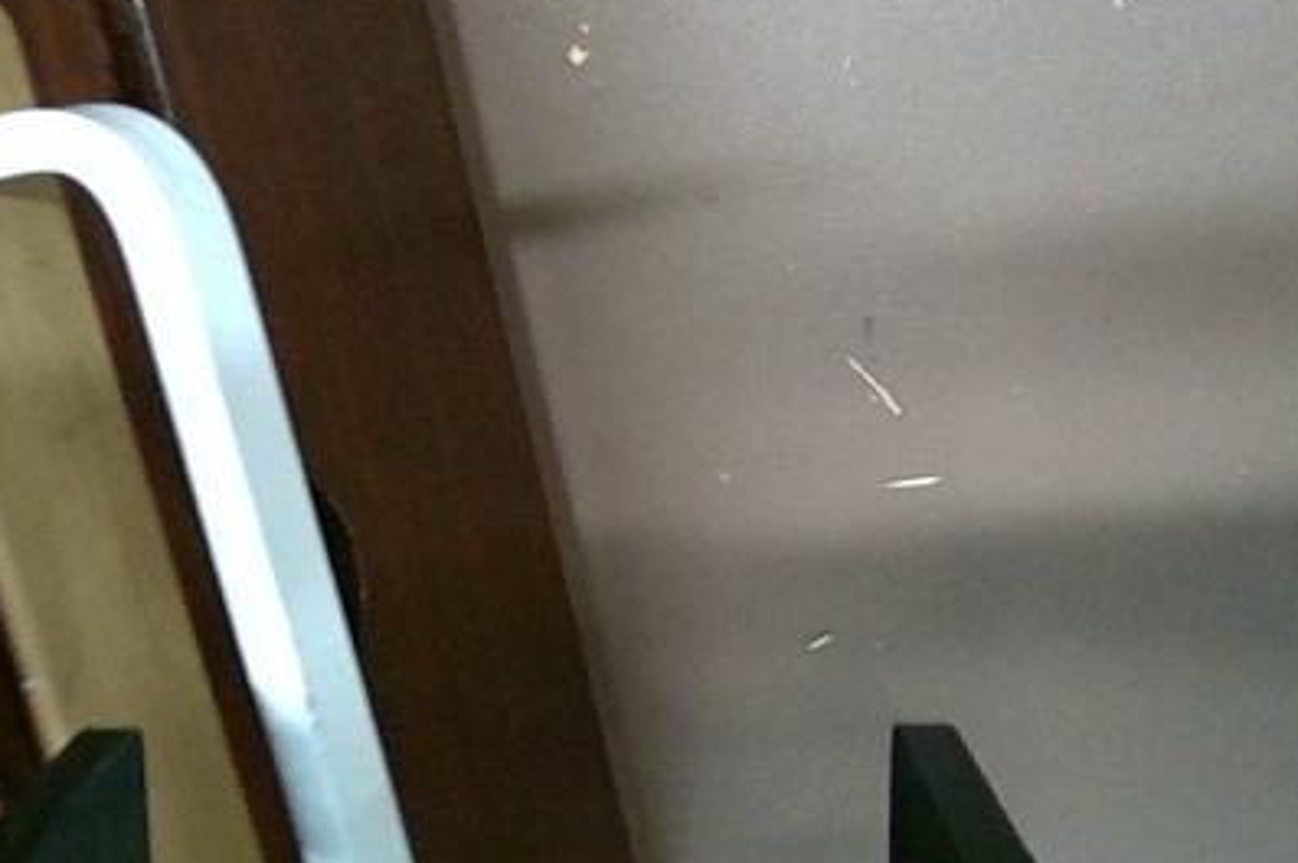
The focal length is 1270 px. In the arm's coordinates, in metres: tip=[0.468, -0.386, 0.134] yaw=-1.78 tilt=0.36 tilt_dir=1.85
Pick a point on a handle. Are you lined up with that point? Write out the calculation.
Handle: at (246, 560)
Going straight down, the gripper lands at: (746, 399)
Gap right in the image ≈ -0.028 m
Gap up in the image ≈ 0.031 m (measured parallel to the ground, though from here the point appears below the landing spot)
Image right, in the arm's axes = (cos(yaw), sin(yaw)) = (cos(-1.78), sin(-1.78)) = (-0.208, -0.978)
Image up, in the arm's axes = (-sin(yaw), cos(yaw)) = (0.978, -0.208)
Move = gap right · image right + gap up · image up = -0.028 · (-0.208, -0.978) + 0.031 · (0.978, -0.208) = (0.036, 0.021) m
Goal = tip + move = (0.468, -0.386) + (0.036, 0.021) = (0.504, -0.365) m
Length of the move = √(0.036² + 0.021²) = 0.042 m
Lined up (within 0.02 m)? 0.042 ≥ 0.02, so no
